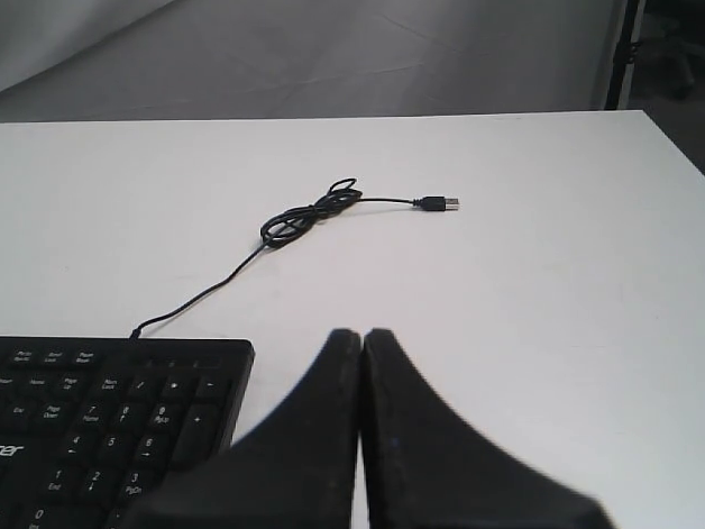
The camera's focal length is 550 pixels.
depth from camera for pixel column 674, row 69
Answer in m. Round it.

2.91 meters

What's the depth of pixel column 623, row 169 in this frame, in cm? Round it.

56 centimeters

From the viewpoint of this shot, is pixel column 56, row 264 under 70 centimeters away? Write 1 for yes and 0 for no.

1

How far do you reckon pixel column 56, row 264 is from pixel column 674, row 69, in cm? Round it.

329 centimeters

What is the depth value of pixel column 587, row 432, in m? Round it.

0.31 meters

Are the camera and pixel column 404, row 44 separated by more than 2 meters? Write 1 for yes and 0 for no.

0

